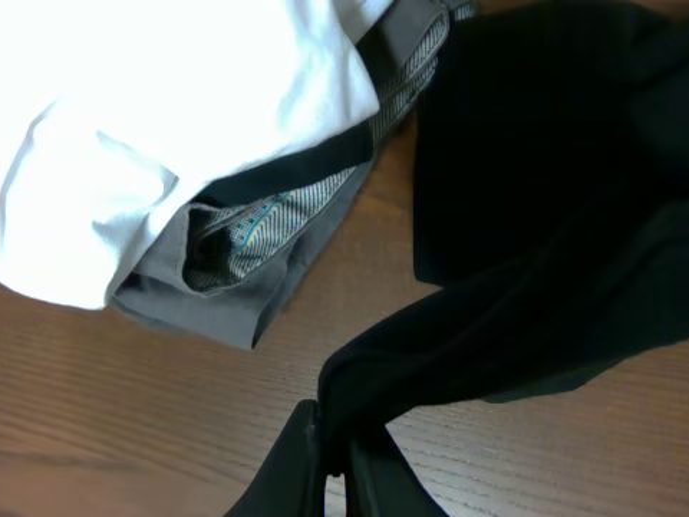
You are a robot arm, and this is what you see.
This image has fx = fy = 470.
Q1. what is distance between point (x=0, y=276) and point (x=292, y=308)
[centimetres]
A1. 15.3

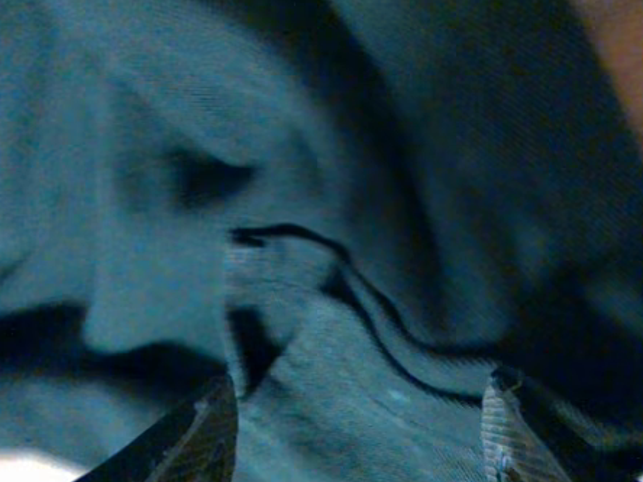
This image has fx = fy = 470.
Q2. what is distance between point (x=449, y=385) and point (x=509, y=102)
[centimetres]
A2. 7.0

